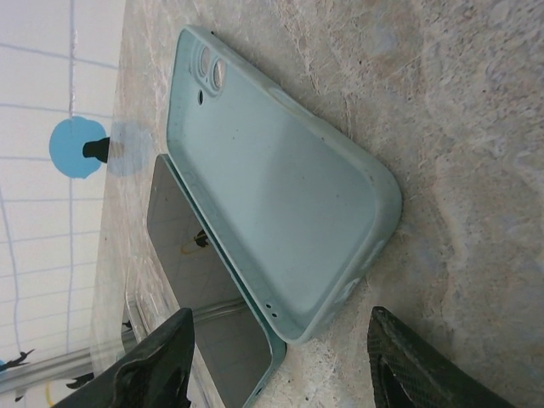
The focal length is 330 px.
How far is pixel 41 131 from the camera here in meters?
0.35

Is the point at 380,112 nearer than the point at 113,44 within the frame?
Yes

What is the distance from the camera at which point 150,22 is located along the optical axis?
239 millimetres

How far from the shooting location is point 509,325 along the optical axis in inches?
2.81

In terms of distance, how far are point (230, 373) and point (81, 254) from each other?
0.45 metres

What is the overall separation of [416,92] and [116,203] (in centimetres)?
36.6

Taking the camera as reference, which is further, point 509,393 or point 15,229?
point 15,229

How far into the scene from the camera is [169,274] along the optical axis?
21.8 cm

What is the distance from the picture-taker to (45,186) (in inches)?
15.87

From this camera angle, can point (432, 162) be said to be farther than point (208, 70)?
No

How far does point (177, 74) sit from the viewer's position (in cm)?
18.6

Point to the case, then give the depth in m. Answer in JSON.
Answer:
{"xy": [280, 188], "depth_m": 0.131}

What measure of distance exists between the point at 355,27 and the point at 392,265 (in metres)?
0.07

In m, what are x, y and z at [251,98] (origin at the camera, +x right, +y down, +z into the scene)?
(-0.010, -0.046, 0.143)

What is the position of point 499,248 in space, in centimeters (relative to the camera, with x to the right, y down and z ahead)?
(4.9, 1.0, 7.2)

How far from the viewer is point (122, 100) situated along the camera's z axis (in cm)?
31.5

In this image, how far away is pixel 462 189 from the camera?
0.252 feet

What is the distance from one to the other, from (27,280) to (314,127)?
58.0 cm
